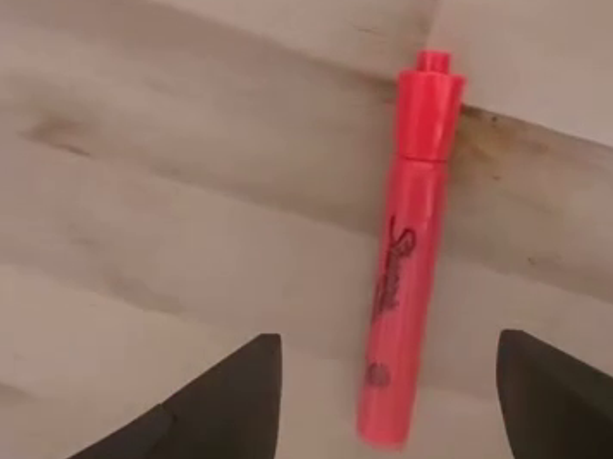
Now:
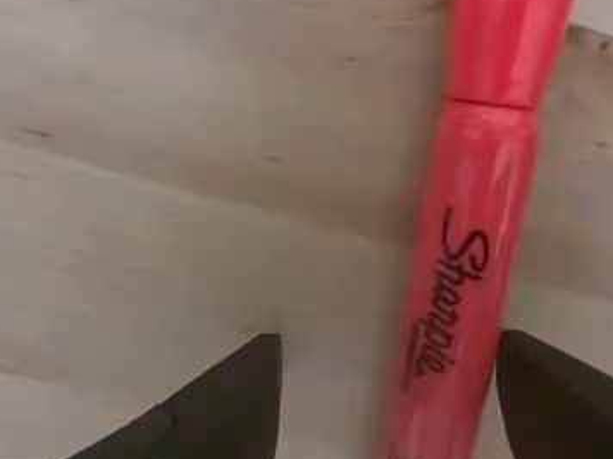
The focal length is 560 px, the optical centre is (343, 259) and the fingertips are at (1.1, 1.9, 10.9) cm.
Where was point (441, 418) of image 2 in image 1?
[395, 336]
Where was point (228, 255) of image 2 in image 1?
[265, 235]
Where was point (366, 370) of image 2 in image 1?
[348, 308]
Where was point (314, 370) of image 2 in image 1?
[315, 306]
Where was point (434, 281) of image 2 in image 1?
[386, 256]
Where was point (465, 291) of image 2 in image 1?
[402, 262]
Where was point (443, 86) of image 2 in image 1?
[394, 144]
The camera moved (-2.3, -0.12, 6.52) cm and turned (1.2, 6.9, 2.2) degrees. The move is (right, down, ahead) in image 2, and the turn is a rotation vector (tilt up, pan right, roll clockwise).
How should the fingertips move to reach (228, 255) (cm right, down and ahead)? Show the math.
In image 1: (265, 235)
Lens distortion: small
Without the rotation = (265, 235) rotated by (-1.2, -6.9, -2.2) degrees = (194, 251)
Disparity in x = 194 - 228 = -34 px
Pixels from centre = 194 - 343 = -149 px
Depth = (focal length × move right - pixels from centre × move ahead) / disparity = (560 × (-2.3) - (-149) × 6.52) / (-34) = (-1288 - (-971.48)) / (-34) = -316.52 / (-34) = 9.3 cm
Right of the camera = (x - centre x) × depth / focal length = (228 - 343) × 9.3 / 560 = -1.9 cm
Down from the camera = (y - centre y) × depth / focal length = (255 - 259) × 9.3 / 560 = -0.1 cm
Offset = (right, down, depth) - fingertips = (-1.9, -0.1, 9.3) - (1.1, 1.9, 10.9) = (-3.0, -2.0, -1.6) cm
Is that point where the fingertips would close? no
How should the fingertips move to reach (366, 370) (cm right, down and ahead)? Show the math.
In image 1: (348, 308)
Lens distortion: small
Without the rotation = (348, 308) rotated by (-1.2, -6.9, -2.2) degrees = (282, 321)
Disparity in x = 282 - 366 = -84 px
Pixels from centre = 282 - 343 = -61 px
Depth = (focal length × move right - pixels from centre × move ahead) / disparity = (560 × (-2.3) - (-61) × 6.52) / (-84) = (-1288 - (-397.72)) / (-84) = -890.28 / (-84) = 10.6 cm
Right of the camera = (x - centre x) × depth / focal length = (366 - 343) × 10.6 / 560 = 0.4 cm
Down from the camera = (y - centre y) × depth / focal length = (370 - 259) × 10.6 / 560 = 2.1 cm
Offset = (right, down, depth) - fingertips = (0.4, 2.1, 10.6) - (1.1, 1.9, 10.9) = (-0.7, 0.2, -0.3) cm
Is that point where the fingertips would close? yes
